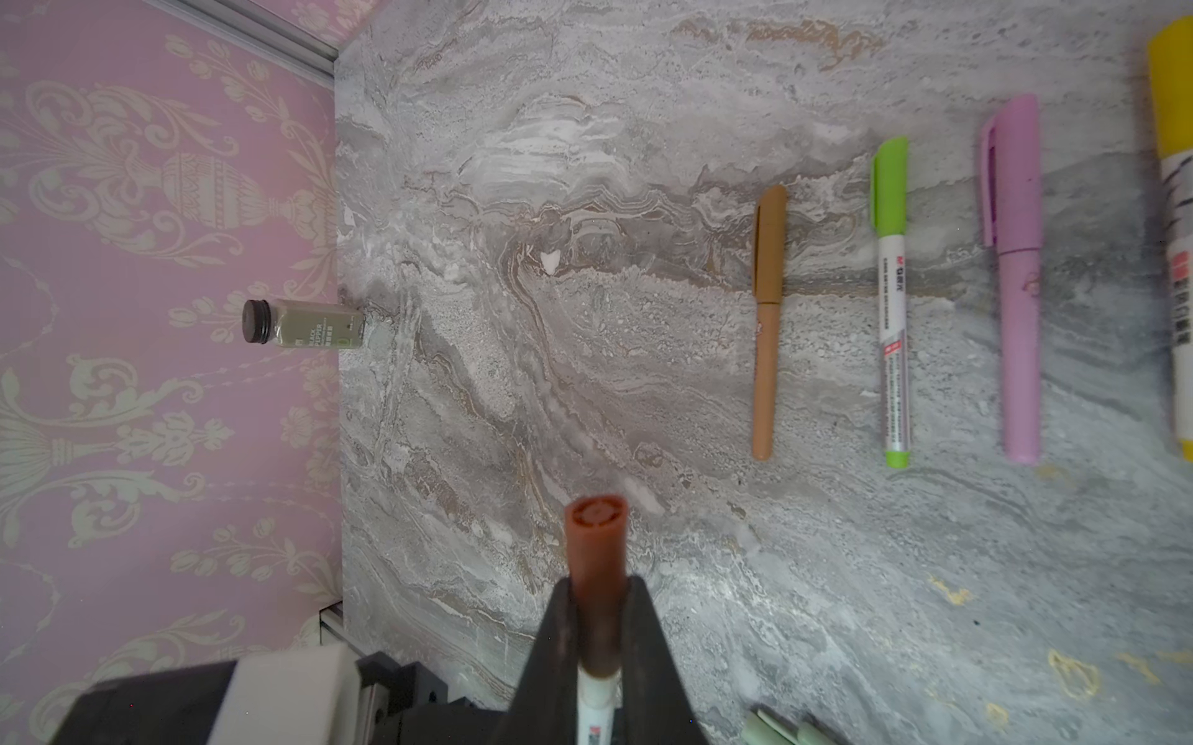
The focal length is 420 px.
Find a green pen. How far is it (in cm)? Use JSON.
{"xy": [888, 166], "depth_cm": 19.2}
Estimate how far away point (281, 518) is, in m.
0.554
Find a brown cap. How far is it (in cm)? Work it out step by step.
Pixel: (594, 518)
Endpoints: (596, 496), (596, 676)
Size in pixels = 676 - 496 = 180 px
True size ≈ 3.6 cm
Distance from the camera = focal length · true size / size in pixels = 420 · 3.6 / 180 = 8.4 cm
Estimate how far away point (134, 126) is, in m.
0.455
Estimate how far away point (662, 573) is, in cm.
27.3
